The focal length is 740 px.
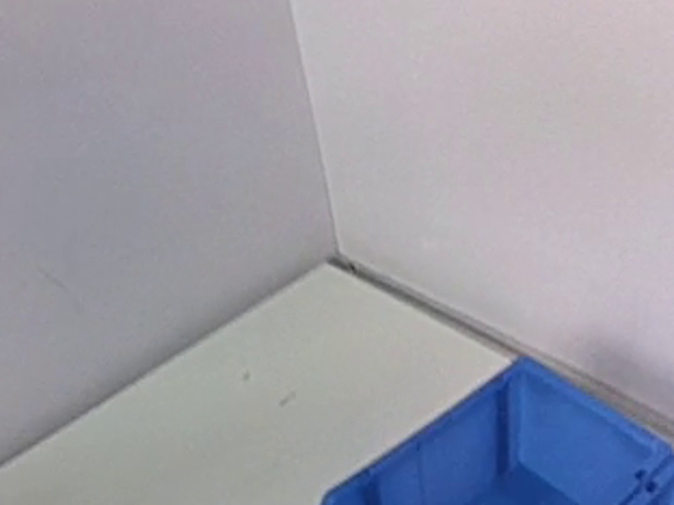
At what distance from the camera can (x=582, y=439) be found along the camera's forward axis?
54.3 centimetres

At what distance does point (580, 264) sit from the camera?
0.677m

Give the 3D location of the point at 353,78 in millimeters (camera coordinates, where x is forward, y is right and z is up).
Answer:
(796, 20, 188)

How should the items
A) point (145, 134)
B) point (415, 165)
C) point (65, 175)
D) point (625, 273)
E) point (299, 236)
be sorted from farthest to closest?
point (299, 236)
point (415, 165)
point (145, 134)
point (65, 175)
point (625, 273)

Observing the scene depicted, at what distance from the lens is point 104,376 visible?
78.7cm

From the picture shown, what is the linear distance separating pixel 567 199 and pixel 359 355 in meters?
0.274

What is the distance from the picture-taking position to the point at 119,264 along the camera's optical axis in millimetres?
759

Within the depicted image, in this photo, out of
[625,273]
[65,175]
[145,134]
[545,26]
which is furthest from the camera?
[145,134]

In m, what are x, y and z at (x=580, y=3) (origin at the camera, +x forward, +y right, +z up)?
(0.549, 0.195, 0.197)

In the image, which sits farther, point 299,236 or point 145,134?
point 299,236

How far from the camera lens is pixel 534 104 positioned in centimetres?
63.4

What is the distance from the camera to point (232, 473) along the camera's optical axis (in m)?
0.665

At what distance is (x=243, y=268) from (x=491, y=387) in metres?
0.403

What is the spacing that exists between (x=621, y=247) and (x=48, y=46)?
1.788ft

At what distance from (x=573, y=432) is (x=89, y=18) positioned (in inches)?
21.98

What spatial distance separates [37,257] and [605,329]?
0.558 m

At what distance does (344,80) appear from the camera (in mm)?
808

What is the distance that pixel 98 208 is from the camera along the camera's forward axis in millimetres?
722

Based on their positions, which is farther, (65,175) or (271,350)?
(271,350)

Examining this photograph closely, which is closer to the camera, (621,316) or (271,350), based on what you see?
(621,316)

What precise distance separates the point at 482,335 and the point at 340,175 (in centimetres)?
26.0

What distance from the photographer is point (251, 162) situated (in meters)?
0.843

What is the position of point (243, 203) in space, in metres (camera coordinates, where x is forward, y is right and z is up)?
(0.852, -0.108, 0.056)
